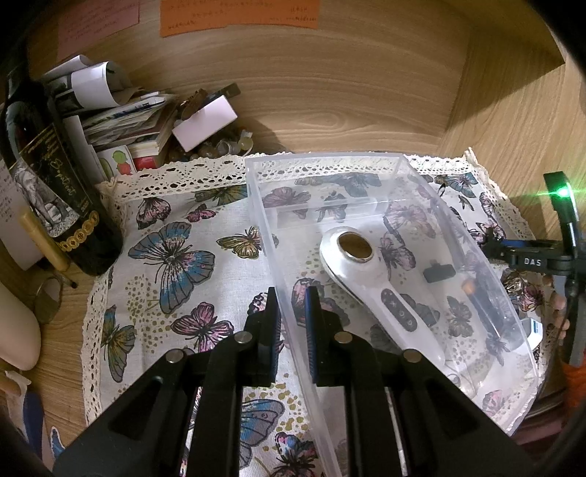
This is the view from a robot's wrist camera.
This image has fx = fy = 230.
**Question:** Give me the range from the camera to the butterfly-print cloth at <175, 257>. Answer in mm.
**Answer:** Approximately 189 mm

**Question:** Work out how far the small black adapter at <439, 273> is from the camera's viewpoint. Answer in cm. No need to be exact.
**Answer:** Approximately 20 cm

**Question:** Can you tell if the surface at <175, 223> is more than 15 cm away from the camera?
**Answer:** Yes

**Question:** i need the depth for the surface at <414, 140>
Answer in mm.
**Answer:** Approximately 382 mm

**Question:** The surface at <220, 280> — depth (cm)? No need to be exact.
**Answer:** Approximately 18 cm

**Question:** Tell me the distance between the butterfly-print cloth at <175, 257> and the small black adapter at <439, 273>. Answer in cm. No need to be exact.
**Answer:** Approximately 27 cm

